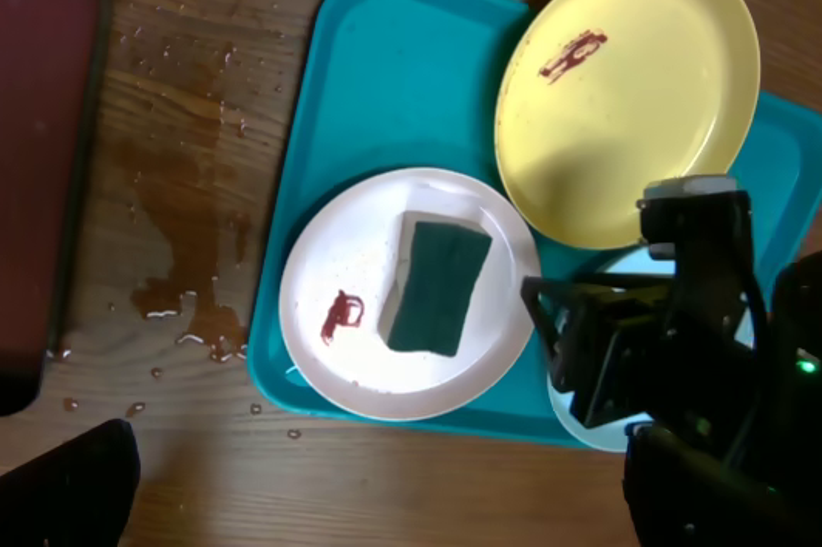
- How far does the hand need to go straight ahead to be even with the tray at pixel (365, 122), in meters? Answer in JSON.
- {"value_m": 0.264}
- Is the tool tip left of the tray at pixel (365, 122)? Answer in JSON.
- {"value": false}
